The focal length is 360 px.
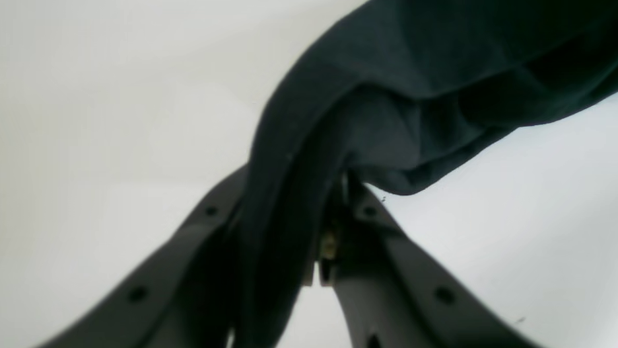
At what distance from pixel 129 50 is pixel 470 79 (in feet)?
0.544

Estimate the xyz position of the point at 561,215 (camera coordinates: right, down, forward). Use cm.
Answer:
(15.5, 2.6, 22.5)

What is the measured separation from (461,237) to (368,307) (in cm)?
15.3

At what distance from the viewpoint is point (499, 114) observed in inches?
7.30

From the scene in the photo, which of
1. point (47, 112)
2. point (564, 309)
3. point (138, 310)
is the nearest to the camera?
point (138, 310)

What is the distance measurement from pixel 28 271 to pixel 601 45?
0.310 metres

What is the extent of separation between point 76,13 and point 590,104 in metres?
0.281

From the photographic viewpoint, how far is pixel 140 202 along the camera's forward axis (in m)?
0.175

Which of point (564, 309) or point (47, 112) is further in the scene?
point (564, 309)

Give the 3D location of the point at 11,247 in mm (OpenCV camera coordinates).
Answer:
(-143, 35, 166)

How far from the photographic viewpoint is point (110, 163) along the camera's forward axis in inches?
6.75

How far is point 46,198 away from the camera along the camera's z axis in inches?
6.58

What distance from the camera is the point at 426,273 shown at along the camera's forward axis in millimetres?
71

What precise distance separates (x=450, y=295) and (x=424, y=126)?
0.123 meters

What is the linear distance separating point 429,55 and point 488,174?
8.5 centimetres

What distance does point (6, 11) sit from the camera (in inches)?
6.25

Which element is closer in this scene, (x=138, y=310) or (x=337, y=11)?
(x=138, y=310)

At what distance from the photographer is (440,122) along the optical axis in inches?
7.03

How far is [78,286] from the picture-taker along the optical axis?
172 millimetres

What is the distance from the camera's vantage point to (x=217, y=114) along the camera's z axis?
179mm

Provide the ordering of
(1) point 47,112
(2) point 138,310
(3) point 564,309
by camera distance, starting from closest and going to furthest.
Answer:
(2) point 138,310 < (1) point 47,112 < (3) point 564,309

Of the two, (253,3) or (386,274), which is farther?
(253,3)

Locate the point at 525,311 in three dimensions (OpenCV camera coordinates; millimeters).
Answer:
(135, 86, 227)
